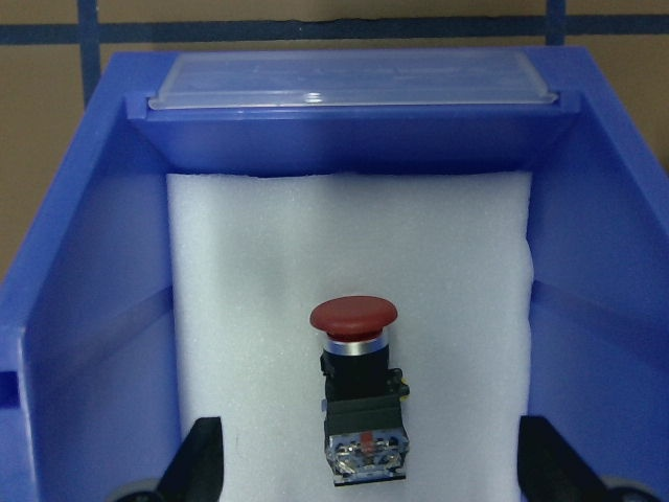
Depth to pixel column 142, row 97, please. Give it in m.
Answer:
0.185
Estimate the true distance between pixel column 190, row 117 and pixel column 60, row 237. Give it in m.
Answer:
0.070
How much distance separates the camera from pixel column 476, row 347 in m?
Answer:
0.236
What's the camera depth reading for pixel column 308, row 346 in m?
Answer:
0.235
